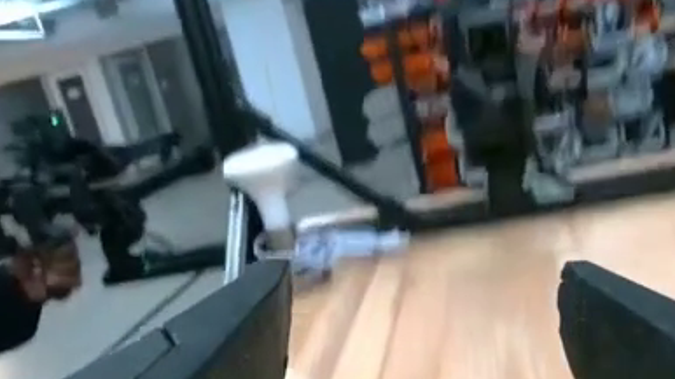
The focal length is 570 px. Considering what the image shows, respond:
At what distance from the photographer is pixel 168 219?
0.94m

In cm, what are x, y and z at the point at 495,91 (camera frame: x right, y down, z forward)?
(16.5, -10.2, 58.0)

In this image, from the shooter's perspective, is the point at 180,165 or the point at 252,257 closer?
the point at 252,257

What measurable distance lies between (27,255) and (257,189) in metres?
0.26

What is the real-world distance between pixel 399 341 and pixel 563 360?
0.486 ft

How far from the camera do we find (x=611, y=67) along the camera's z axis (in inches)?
82.27

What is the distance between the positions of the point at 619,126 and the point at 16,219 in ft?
7.01

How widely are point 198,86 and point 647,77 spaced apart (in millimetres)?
1866

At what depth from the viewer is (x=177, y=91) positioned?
461.8 cm

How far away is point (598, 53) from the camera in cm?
209.1

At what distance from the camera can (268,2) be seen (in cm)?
444.9

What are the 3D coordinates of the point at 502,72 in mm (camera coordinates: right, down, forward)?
(173, -122, 581)

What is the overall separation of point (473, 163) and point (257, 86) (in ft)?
13.45

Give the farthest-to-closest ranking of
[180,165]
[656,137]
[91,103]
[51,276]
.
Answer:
[91,103]
[656,137]
[180,165]
[51,276]

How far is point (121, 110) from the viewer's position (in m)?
4.59

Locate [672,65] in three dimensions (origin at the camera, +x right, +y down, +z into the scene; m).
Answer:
(1.257, -0.466, 2.044)

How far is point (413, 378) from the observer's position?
453mm

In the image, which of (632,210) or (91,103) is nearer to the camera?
(632,210)

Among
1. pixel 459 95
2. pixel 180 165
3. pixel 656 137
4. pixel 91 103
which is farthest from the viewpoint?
pixel 91 103

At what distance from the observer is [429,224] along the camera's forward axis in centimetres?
76.3

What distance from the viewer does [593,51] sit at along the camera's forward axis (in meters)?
2.09

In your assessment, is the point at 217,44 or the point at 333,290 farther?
the point at 217,44
